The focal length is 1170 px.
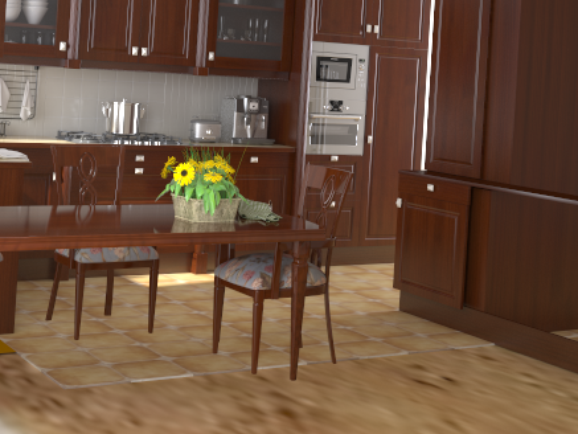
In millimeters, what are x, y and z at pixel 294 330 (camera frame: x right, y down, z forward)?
(23, 403, 4325)

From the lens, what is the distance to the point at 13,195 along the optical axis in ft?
18.5

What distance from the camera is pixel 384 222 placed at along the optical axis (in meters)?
8.28

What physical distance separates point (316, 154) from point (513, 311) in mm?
2224

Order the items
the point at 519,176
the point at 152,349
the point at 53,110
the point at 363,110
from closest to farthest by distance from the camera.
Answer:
the point at 152,349 < the point at 519,176 < the point at 53,110 < the point at 363,110

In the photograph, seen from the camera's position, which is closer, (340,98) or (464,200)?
(464,200)

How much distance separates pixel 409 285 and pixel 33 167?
7.53ft

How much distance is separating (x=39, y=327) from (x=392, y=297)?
220 centimetres

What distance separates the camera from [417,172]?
255 inches

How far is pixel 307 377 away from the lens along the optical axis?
17.1 ft

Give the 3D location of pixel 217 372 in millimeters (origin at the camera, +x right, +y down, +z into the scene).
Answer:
(-303, 663, 5222)

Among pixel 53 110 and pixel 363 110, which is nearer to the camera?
pixel 53 110

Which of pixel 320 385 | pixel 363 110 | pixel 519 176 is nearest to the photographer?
pixel 320 385

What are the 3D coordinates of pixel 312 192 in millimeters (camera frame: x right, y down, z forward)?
(163, -167, 7958)

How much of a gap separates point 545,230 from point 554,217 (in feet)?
0.30

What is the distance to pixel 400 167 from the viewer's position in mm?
8283

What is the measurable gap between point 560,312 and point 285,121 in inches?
97.6

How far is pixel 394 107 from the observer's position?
8189mm

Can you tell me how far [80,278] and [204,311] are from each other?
1713 mm

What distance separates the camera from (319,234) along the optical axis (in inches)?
168

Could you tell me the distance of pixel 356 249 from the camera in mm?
8217

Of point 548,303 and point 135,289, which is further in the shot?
point 135,289

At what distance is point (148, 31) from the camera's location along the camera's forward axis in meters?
7.33
